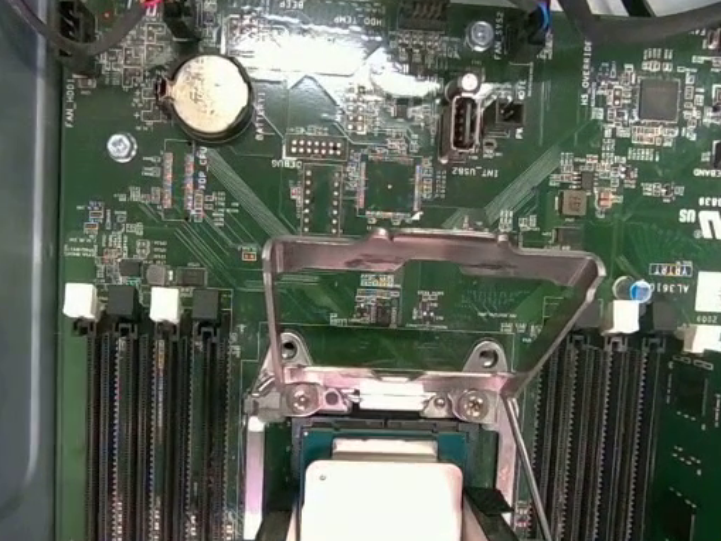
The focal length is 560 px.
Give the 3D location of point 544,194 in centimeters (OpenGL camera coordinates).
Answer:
(5.1, 2.1, -15.9)

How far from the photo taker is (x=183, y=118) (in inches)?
5.73

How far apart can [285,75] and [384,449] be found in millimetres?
106

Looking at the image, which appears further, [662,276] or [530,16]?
[662,276]

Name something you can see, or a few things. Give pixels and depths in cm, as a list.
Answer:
- cpu [378,528]: 14.8 cm

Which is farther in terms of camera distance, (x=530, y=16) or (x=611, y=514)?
(x=611, y=514)

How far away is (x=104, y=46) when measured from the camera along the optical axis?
134 millimetres

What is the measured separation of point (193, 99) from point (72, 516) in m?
0.119

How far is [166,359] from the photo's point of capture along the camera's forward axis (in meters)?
0.150

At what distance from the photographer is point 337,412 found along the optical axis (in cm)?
15.4

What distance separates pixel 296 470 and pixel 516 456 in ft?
0.204

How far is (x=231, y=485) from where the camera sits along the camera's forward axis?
6.00 inches

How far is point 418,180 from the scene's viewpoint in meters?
0.157

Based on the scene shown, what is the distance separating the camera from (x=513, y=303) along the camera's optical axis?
15.9 centimetres

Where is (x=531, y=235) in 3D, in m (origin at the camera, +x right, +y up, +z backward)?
(0.048, 0.010, -0.159)

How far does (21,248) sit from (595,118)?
0.157 m

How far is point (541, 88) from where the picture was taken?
0.158 metres
